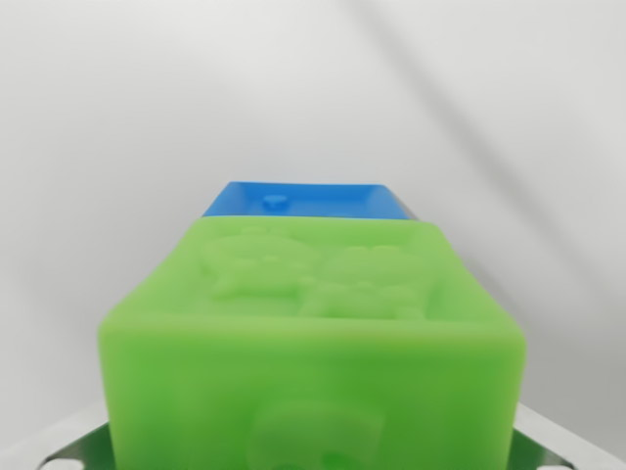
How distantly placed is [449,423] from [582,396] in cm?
13.9

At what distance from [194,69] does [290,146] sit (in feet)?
0.123

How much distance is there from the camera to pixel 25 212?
166 millimetres

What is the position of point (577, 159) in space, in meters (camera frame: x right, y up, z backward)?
(0.084, 0.025, -0.163)

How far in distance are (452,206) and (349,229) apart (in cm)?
7.2

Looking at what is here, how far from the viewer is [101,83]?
155 millimetres

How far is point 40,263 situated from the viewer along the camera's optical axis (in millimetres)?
171

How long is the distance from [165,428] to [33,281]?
123 mm

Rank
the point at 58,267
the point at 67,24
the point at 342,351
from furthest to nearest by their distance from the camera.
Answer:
the point at 58,267 > the point at 67,24 > the point at 342,351

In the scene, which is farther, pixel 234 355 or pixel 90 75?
pixel 90 75

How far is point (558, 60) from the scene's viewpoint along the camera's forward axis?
154mm

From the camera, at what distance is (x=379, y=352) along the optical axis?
2.84 inches

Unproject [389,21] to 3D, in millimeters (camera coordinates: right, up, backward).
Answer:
(21, 65, -151)

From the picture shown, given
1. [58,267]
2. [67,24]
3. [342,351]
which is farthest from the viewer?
[58,267]

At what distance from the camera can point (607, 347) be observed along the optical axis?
0.182 meters

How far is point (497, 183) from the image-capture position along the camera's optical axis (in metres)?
0.165

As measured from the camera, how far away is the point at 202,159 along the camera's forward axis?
162 mm

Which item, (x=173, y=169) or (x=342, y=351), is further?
(x=173, y=169)

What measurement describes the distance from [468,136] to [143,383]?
12.6cm

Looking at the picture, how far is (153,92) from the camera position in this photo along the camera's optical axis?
156 mm

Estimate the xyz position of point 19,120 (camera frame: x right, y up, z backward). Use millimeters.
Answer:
(-96, 37, -158)

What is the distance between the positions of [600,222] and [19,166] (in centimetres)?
19.3
